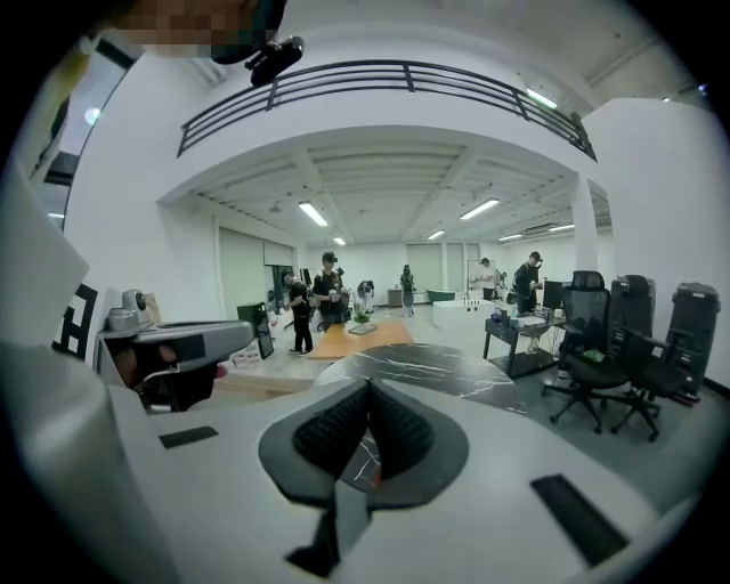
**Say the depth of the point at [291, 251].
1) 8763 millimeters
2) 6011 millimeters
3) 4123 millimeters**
2

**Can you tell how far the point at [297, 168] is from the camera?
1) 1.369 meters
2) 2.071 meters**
2

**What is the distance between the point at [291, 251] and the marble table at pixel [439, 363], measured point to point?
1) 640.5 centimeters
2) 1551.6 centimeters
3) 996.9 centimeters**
1

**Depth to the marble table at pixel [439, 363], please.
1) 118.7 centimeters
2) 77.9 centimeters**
2

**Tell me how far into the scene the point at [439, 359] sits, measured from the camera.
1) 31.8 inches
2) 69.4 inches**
1

